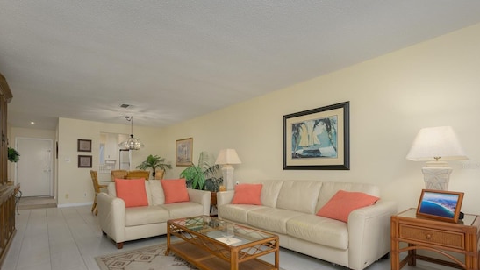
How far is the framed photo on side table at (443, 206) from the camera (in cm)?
200.8
